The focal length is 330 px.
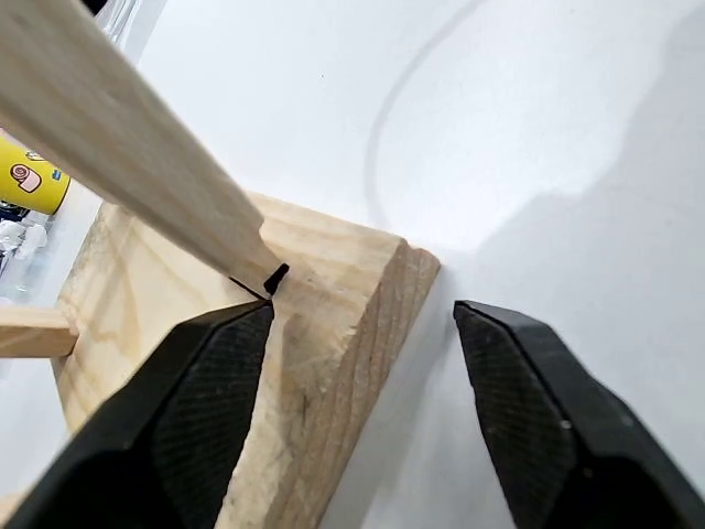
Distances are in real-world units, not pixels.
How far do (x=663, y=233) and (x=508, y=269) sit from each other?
0.036 m

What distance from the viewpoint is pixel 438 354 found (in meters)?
0.102

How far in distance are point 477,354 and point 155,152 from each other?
3.31 inches

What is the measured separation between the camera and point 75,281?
0.213 metres

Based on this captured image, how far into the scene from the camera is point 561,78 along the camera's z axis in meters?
0.106

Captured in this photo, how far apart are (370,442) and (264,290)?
0.196 ft

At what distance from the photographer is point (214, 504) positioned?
0.223 ft

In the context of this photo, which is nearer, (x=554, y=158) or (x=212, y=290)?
(x=554, y=158)

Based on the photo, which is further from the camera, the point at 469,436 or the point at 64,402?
the point at 64,402

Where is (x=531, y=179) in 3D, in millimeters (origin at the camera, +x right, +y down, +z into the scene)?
(53, -34, 102)

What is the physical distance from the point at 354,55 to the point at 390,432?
172mm

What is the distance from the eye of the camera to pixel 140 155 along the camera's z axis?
6.8cm

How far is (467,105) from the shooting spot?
122mm

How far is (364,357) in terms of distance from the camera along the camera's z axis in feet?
0.324

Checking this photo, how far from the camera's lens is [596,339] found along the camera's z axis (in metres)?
0.083

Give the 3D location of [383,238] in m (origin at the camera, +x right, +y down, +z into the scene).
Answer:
(0.007, -0.015, 0.098)

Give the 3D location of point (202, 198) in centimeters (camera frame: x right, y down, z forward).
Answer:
(-3.8, -2.2, 8.1)

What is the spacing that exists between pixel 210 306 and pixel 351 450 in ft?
0.249

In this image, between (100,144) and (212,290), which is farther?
(212,290)

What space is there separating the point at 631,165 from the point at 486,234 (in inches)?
1.56

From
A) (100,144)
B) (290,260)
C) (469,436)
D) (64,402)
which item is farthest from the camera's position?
(64,402)

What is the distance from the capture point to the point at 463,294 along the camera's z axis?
10.4 centimetres

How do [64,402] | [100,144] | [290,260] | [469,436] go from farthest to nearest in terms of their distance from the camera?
[64,402]
[290,260]
[469,436]
[100,144]
